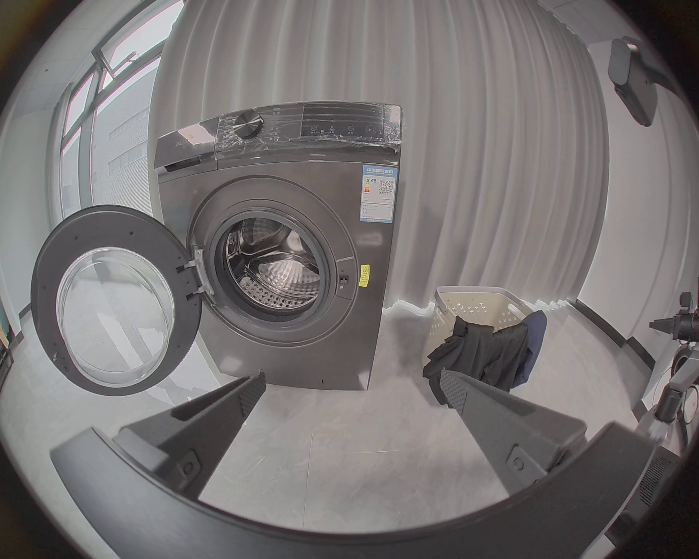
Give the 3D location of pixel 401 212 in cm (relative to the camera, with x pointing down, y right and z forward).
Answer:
(-31.5, 24.5, 84.9)

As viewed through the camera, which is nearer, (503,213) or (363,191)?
(363,191)

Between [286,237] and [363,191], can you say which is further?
[286,237]

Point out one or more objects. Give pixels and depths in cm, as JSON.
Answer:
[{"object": "steel drum", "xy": [280, 273], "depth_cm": 73.3}]

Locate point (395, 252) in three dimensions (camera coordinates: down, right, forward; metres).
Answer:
(-0.136, 0.235, 0.936)

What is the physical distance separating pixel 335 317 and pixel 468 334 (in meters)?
0.363

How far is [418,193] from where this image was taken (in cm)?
88.6

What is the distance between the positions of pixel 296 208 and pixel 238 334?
0.412 meters

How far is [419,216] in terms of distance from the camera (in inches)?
37.30

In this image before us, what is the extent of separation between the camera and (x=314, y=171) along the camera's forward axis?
32.5cm

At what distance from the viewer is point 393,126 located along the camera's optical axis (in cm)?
28.3

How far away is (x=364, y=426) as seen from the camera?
518 millimetres

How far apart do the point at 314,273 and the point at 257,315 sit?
30.4cm

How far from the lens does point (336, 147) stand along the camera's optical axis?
304mm

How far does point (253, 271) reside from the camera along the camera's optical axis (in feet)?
2.377

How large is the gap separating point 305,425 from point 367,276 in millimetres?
521

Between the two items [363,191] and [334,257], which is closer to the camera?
[363,191]

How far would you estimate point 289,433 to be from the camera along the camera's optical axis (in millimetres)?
479
